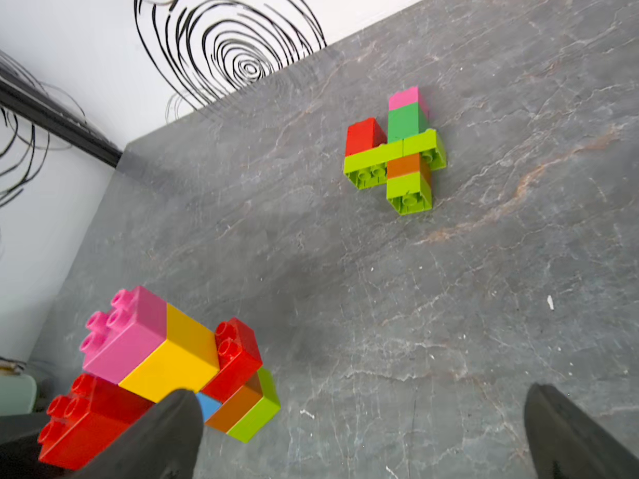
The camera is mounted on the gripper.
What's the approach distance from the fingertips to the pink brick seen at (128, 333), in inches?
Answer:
2.5 inches.
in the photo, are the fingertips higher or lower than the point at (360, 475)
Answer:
Higher.
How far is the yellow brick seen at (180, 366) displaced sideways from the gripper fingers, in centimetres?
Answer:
Left 9.9 centimetres.
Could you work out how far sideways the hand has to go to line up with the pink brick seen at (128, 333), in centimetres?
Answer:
Left 11.6 centimetres.
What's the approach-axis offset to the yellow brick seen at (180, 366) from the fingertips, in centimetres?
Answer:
6.9 centimetres.
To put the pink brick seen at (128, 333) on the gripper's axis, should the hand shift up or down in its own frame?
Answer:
Down.
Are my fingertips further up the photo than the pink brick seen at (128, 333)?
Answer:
No.
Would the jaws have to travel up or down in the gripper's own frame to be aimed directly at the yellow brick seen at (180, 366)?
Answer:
Down.
